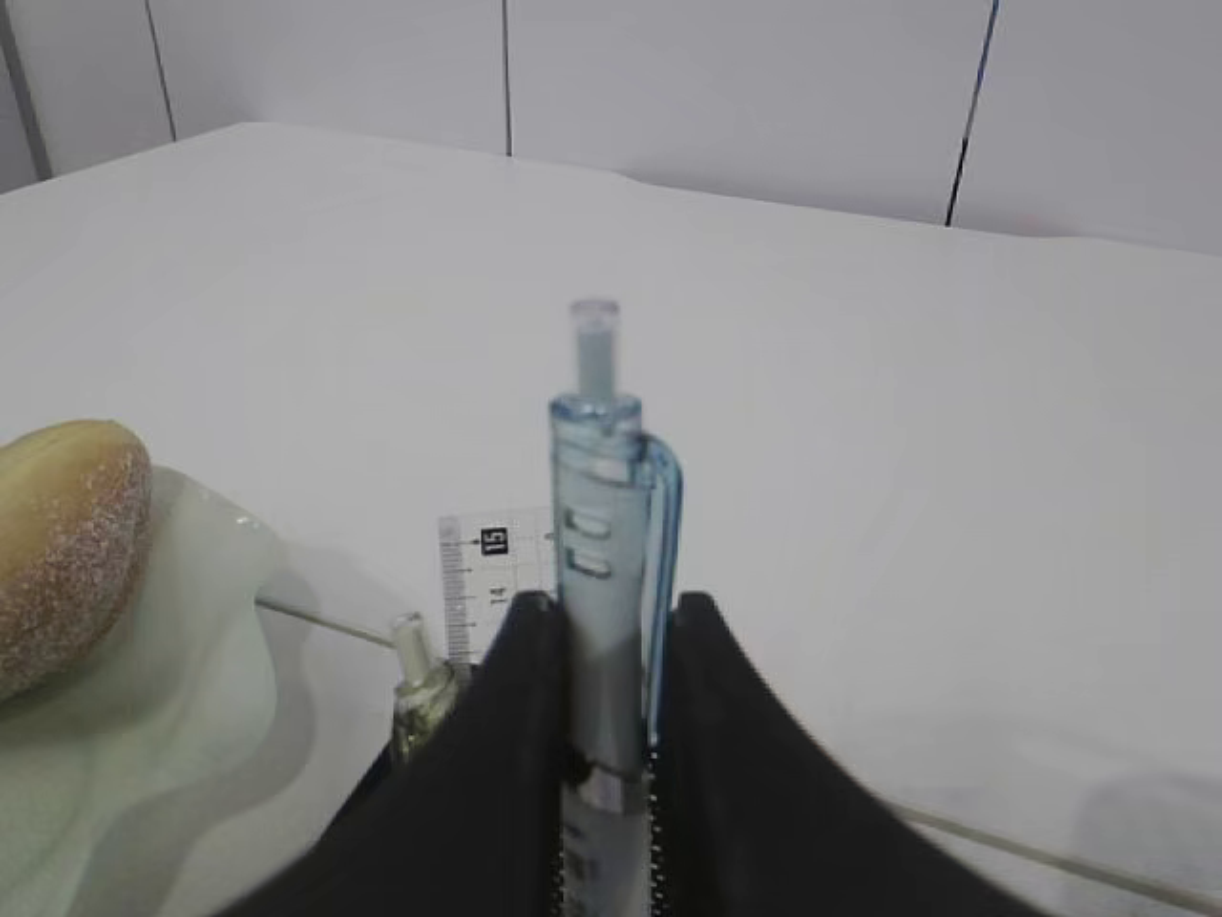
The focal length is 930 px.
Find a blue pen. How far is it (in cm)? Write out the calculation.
Position in the image: (617, 482)
Opposite edges: (565, 609), (668, 606)
Size in pixels = √((668 - 565)² + (609 - 606)²) = 103 px
Real size ≈ 1.2 cm
Distance = focal length · real size / size in pixels = 930 · 1.2 / 103 = 10.8 cm
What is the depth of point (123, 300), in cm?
59.9
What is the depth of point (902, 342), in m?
0.565
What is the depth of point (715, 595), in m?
0.360
